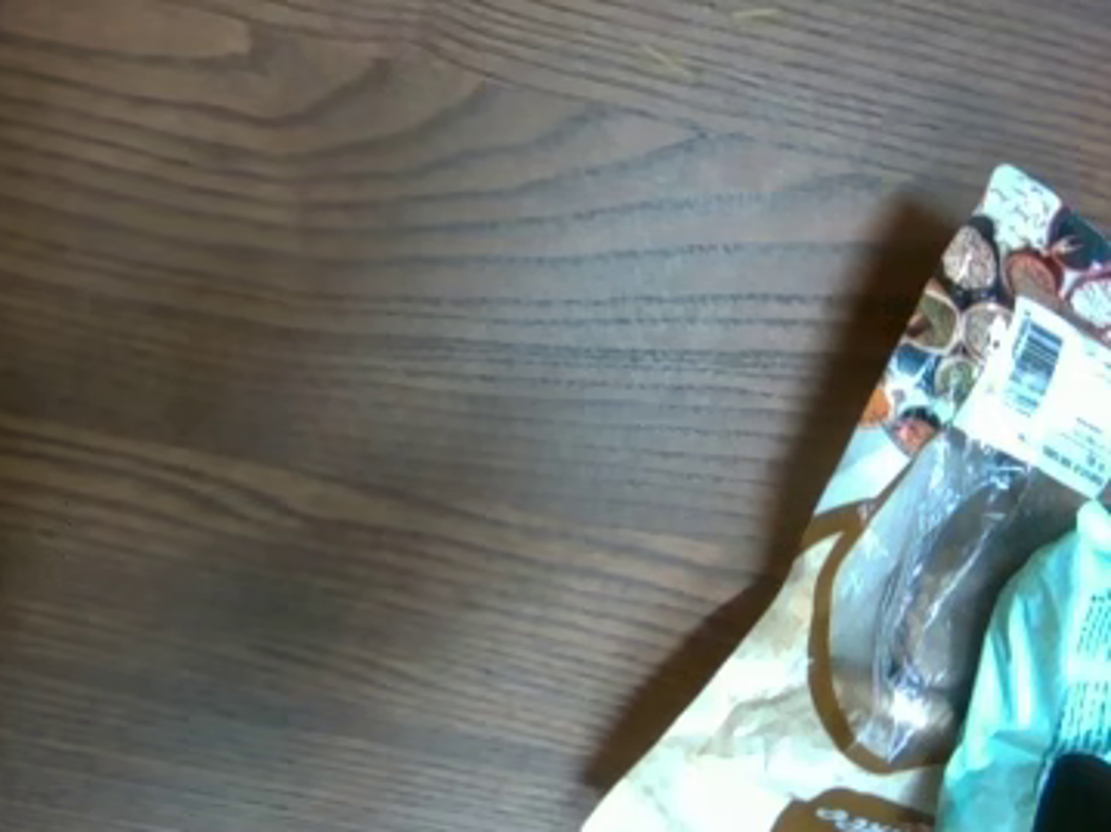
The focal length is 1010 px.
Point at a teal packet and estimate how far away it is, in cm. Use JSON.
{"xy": [1093, 607], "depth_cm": 26.1}
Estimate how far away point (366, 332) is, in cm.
29.7
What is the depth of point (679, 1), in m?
0.29
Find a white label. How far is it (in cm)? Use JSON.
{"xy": [1053, 403], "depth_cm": 26.8}
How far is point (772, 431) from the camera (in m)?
0.31
